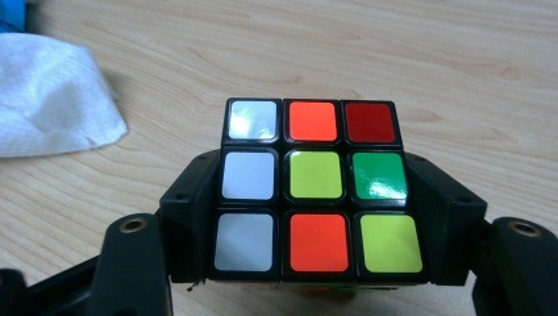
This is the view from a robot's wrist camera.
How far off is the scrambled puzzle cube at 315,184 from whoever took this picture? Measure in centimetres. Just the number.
8.7
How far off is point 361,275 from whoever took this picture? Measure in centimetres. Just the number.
7.5
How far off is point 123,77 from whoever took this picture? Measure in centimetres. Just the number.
21.3
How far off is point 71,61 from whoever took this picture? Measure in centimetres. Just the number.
17.7
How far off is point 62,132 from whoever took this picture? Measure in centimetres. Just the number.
17.3
